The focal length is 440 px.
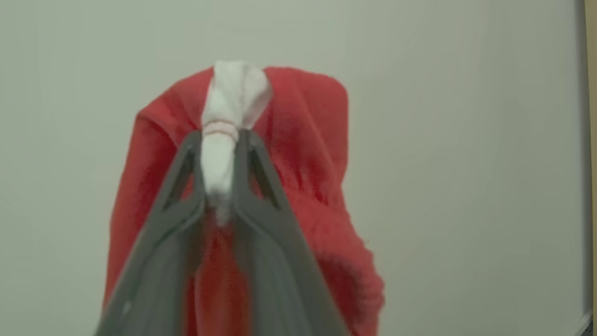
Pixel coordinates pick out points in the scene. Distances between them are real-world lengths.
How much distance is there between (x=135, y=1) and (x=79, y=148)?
139 mm

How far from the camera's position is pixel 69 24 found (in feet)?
1.07

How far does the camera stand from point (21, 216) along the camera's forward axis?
1.060 ft

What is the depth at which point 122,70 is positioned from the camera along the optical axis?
0.36 m

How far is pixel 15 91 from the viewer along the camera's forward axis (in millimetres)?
305

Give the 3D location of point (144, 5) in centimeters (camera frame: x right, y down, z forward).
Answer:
(-13.5, -14.4, 36.3)

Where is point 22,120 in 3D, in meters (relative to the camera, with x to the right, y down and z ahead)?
(-0.218, -0.036, 0.312)

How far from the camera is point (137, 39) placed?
36.3cm

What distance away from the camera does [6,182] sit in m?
0.31

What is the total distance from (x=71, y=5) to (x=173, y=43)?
0.10 metres

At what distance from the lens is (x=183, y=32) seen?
0.39 meters

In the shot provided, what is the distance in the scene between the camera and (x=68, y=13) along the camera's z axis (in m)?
0.32

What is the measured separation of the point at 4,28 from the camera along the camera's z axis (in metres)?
0.29

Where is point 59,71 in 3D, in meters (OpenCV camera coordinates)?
(-0.194, -0.078, 0.325)
